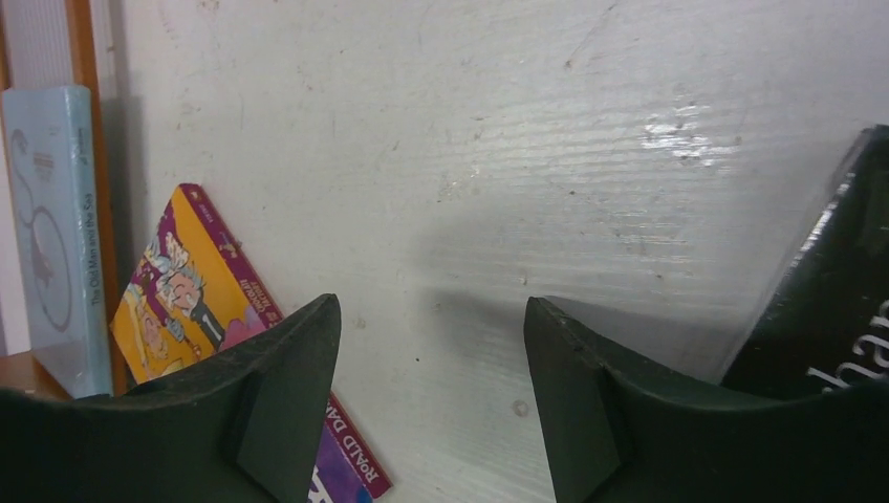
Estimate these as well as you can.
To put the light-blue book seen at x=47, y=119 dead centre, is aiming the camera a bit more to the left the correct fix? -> yes
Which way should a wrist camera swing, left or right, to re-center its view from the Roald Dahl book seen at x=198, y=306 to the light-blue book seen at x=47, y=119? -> left
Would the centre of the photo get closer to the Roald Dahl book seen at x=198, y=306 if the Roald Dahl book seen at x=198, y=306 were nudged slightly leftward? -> no
